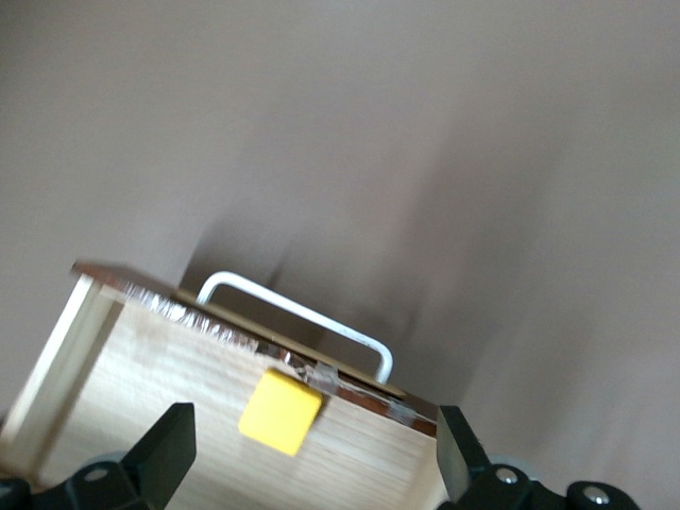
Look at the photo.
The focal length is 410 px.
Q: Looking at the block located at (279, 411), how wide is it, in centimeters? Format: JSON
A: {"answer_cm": 5.2}
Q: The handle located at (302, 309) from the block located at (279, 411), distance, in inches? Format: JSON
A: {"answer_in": 3.2}
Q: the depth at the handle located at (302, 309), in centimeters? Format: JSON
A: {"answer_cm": 34.7}
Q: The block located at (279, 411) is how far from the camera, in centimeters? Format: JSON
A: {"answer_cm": 31.7}
